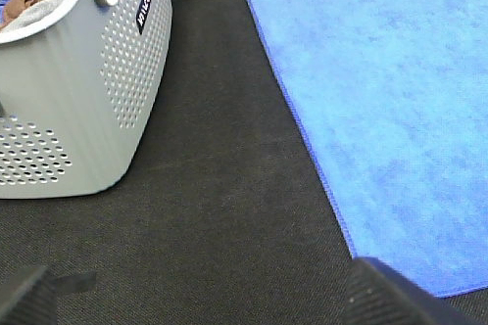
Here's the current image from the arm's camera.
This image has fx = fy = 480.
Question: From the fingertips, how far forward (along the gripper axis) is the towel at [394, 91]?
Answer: Around 380 mm forward.

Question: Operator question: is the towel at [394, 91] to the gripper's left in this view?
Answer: no

